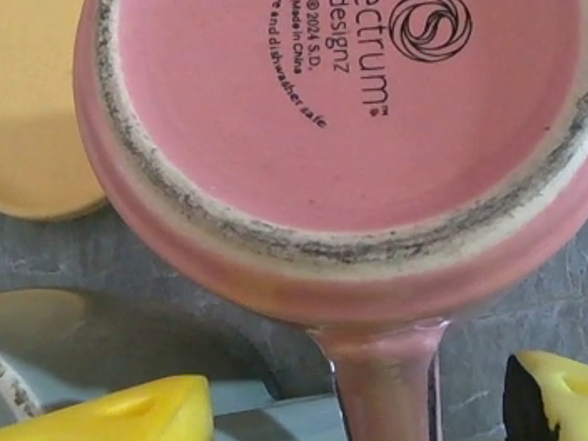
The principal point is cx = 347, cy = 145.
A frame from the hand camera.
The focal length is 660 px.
how far away is the pink ceramic mug from the gripper's fingertips in x, y and z? use cm and camera axes x right, y up, z backward, measuring from the fingertips.

0.1, 4.7, 0.0

